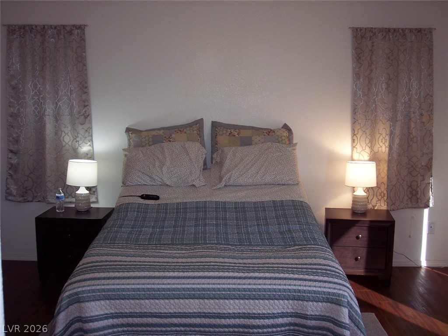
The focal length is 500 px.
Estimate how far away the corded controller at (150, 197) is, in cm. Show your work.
Edge pixels: (139, 196), (159, 198)
Physical size ≈ 16.3 cm
Apparent size = √((159 - 139)² + (198 - 196)²) = 20 px
Distance from the camera = focal length × physical size / apparent size = 500 × 16.3 / 20 = 407.5 cm
